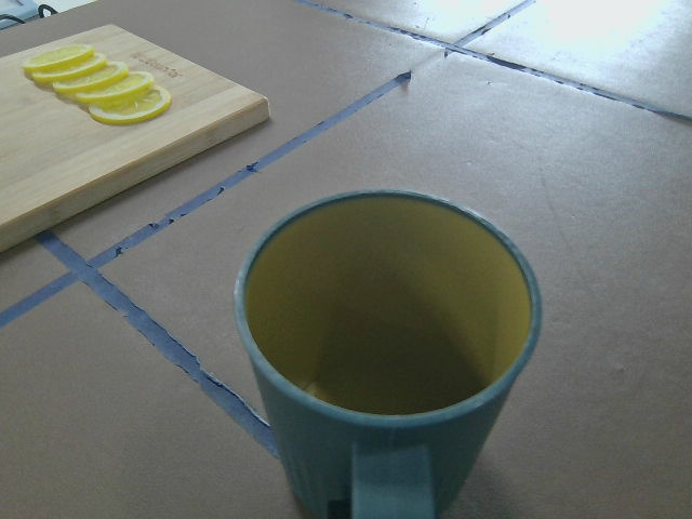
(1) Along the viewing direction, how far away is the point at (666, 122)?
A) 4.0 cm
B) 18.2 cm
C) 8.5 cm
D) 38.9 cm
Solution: D)
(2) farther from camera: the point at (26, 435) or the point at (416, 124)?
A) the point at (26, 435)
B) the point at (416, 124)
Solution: B)
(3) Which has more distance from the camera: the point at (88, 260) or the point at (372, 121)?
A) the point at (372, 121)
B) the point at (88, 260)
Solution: A)
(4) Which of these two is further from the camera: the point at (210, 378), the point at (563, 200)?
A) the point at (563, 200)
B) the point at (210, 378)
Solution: A)
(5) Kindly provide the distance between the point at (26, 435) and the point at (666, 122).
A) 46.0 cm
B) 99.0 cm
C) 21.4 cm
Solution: A)
